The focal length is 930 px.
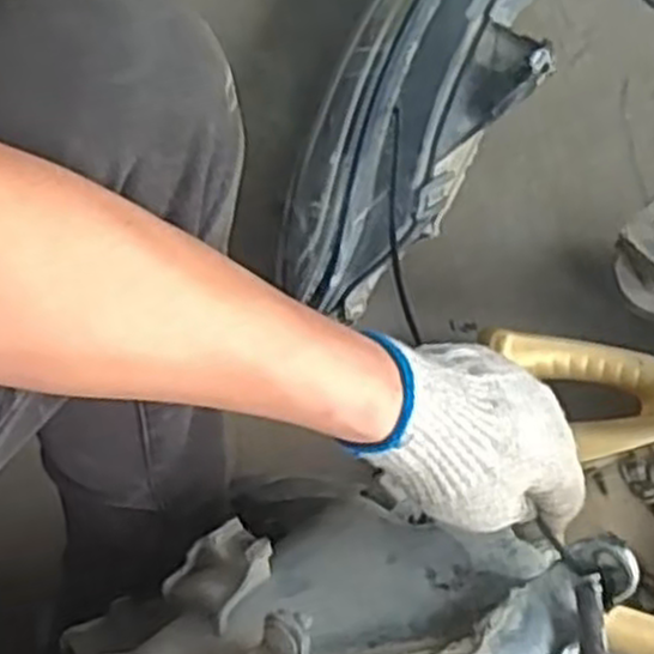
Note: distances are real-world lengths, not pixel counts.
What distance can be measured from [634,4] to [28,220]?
0.737 m

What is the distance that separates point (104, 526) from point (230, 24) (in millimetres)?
503

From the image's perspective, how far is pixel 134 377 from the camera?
0.345 metres

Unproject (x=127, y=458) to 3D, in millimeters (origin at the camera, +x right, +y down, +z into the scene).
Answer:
(-101, 66, 482)

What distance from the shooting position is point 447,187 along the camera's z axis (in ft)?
2.224

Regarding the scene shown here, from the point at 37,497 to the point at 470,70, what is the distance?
462 millimetres

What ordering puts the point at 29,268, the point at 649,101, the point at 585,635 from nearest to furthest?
1. the point at 29,268
2. the point at 585,635
3. the point at 649,101

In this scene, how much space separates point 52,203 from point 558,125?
0.606 metres

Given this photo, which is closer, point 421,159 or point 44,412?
point 44,412

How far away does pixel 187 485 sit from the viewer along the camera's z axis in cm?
52.9

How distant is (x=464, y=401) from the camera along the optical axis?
16.46 inches

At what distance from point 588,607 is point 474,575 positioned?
2.80 inches

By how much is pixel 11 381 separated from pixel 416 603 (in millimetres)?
256

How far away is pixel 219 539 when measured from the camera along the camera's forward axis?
0.491 meters

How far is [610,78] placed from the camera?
0.846 meters

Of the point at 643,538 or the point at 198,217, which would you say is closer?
the point at 198,217

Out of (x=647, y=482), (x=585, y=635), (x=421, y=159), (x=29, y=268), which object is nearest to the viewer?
(x=29, y=268)

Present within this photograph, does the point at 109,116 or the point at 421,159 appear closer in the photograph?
the point at 109,116

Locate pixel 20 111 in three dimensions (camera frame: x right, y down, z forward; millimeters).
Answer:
(-115, -81, 348)

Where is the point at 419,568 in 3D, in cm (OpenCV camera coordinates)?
(5.0, 13.0, 51.2)

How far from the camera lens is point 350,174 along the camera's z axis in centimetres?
70.4

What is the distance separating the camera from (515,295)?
31.18 inches

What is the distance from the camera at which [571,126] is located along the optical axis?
82.4 centimetres
